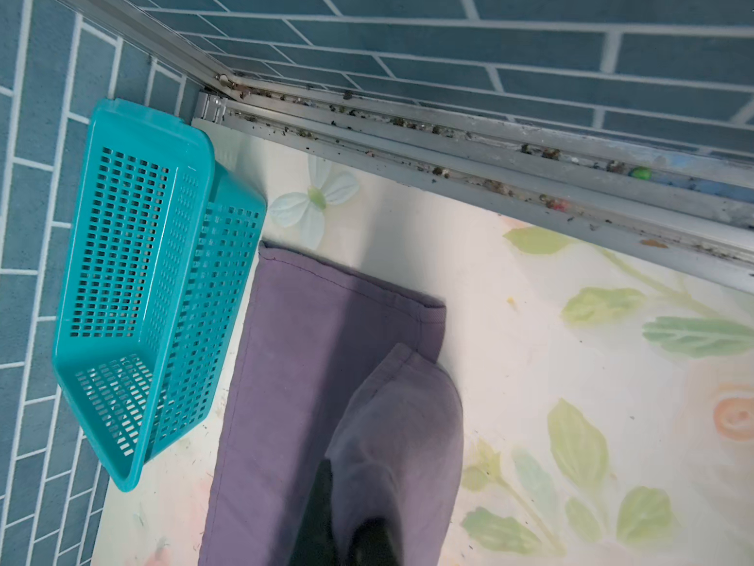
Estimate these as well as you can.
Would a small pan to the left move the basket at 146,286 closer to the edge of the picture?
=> no
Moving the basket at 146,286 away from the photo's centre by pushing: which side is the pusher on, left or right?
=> right
